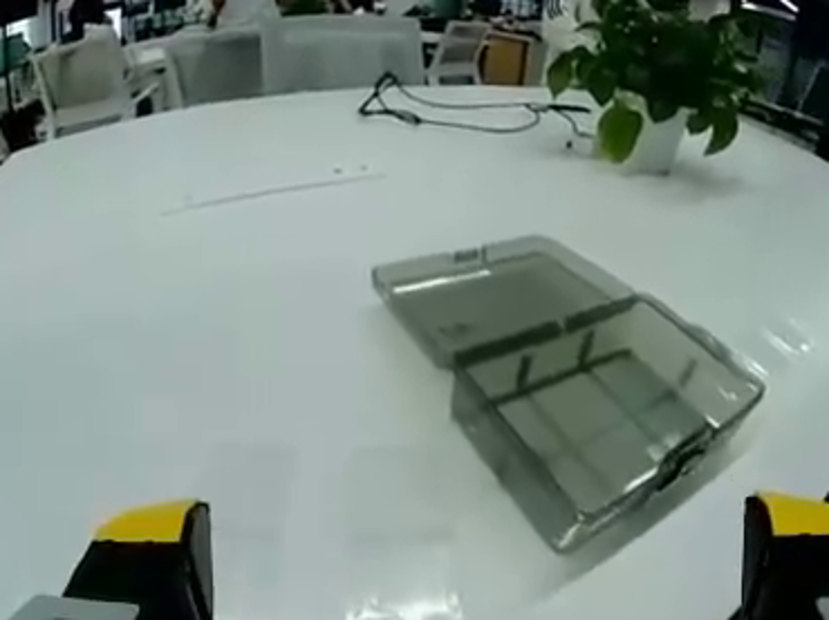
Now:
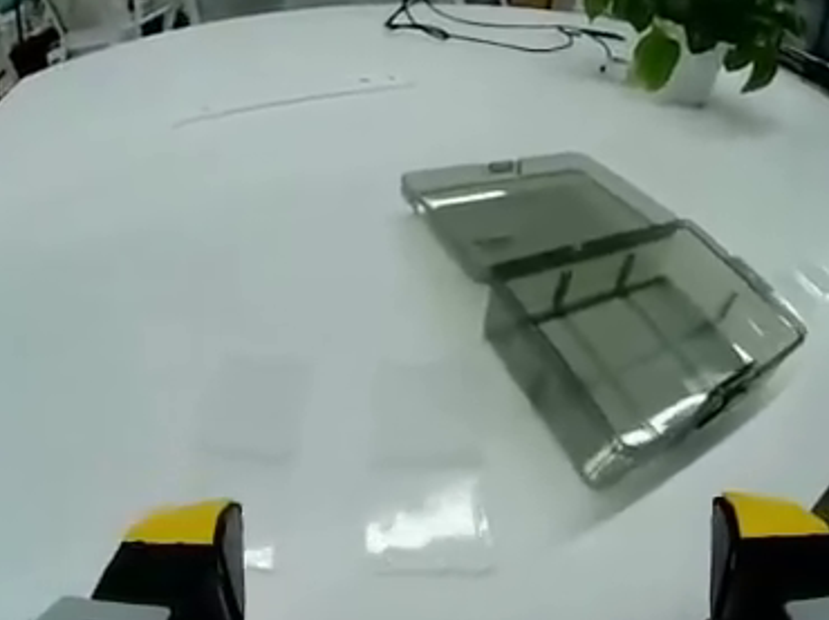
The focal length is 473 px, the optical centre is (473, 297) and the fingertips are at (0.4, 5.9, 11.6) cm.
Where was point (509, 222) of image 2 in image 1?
[474, 308]
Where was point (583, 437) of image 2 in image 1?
[545, 508]
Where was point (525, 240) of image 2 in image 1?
[488, 325]
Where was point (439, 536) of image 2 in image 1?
[412, 607]
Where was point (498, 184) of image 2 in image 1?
[464, 272]
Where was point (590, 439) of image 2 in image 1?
[551, 510]
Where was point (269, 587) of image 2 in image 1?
out of view
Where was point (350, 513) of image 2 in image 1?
[327, 590]
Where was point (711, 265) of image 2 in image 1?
[670, 334]
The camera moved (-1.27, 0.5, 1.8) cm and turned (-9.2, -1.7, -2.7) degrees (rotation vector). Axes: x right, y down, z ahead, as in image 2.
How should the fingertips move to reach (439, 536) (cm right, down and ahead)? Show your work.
In image 1: (412, 607)
Lens distortion: too large to triangulate
Depth ≈ 17.8 cm
Right of the camera ≈ -1.4 cm
Down from the camera ≈ 9.9 cm
From the fingertips = (right, down, depth) - fingertips = (-1.4, 9.9, 17.8) - (0.4, 5.9, 11.6) = (-1.8, 4.0, 6.2) cm
Is that point where the fingertips would close? no
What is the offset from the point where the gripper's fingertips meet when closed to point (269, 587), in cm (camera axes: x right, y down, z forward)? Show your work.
In image 1: out of view, so can't triangulate
Depth ≈ 14.9 cm
Right of the camera ≈ -8.1 cm
Down from the camera ≈ 11.5 cm
From the fingertips = (right, down, depth) - fingertips = (-8.1, 11.5, 14.9) - (0.4, 5.9, 11.6) = (-8.5, 5.6, 3.3) cm
Is that point where the fingertips would close? no
